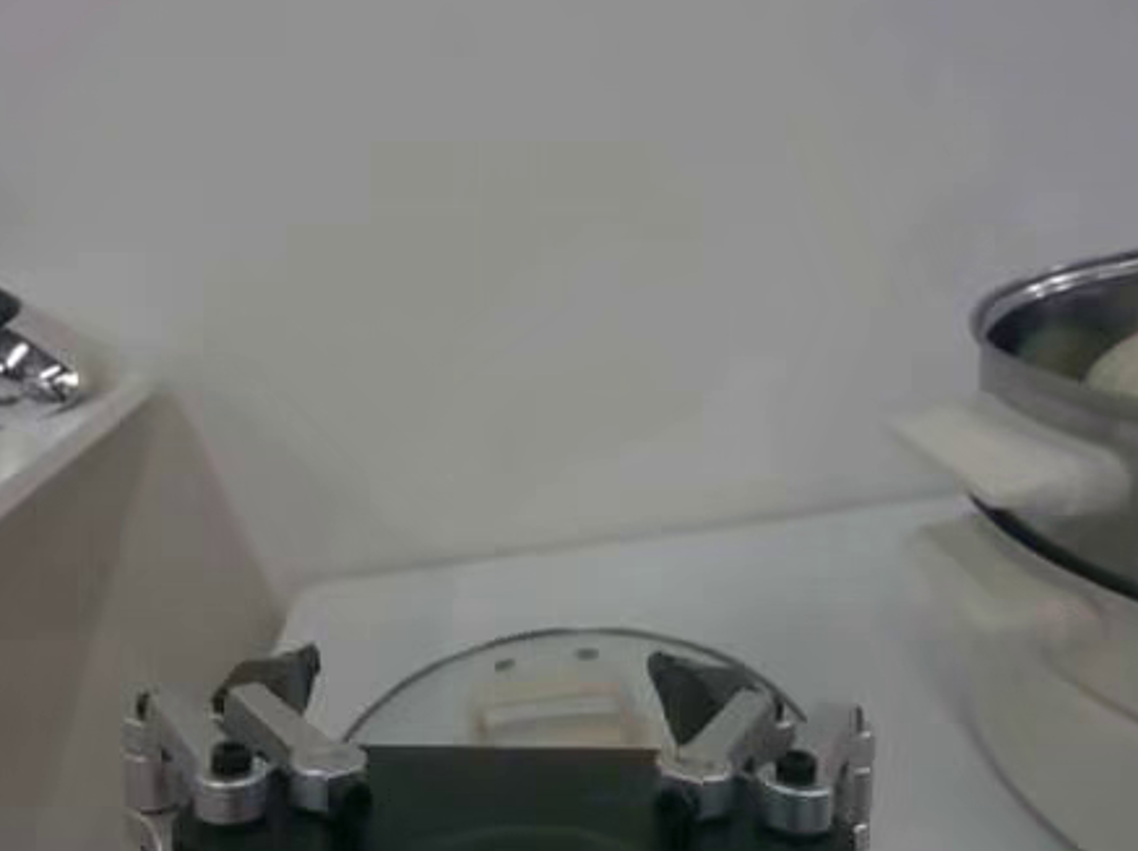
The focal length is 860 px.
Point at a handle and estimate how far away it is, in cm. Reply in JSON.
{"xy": [1040, 474], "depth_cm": 30.3}
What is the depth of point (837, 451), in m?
0.67
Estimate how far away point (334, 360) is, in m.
0.67
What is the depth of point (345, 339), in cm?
66.3
